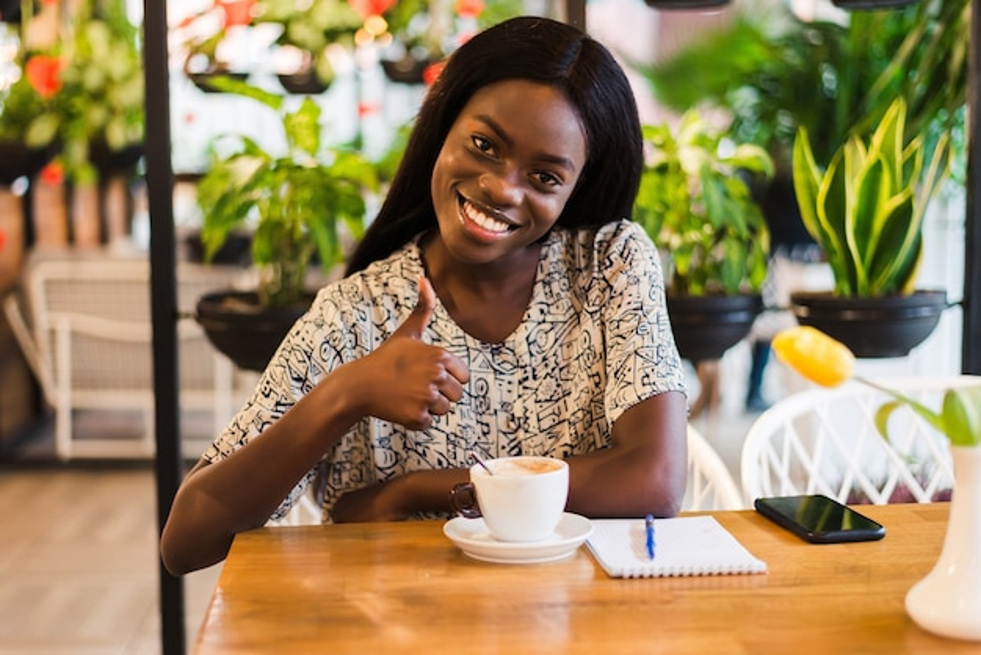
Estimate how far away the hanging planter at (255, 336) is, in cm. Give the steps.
Opposite edges: (196, 305), (311, 305)
True size ≈ 21.3 cm
Size in the image = 311 - 196 = 115 px
Focal length ≈ 1240 px
Depth = focal length × true size / size in the image = 1240 × 21.3 / 115 = 229.7 cm
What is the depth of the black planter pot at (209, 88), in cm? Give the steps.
Opposite edges: (187, 76), (249, 76)
True size ≈ 13.7 cm
Size in the image = 249 - 187 = 62 px
Depth = focal length × true size / size in the image = 1240 × 13.7 / 62 = 274.0 cm
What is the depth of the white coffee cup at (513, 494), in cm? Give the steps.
Opposite edges: (471, 481), (569, 481)
True size ≈ 9.3 cm
Size in the image = 569 - 471 = 98 px
Depth = focal length × true size / size in the image = 1240 × 9.3 / 98 = 117.7 cm
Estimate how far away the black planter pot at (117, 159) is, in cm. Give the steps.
Opposite edges: (89, 154), (143, 154)
True size ≈ 21.5 cm
Size in the image = 143 - 89 = 54 px
Depth = focal length × true size / size in the image = 1240 × 21.5 / 54 = 493.7 cm
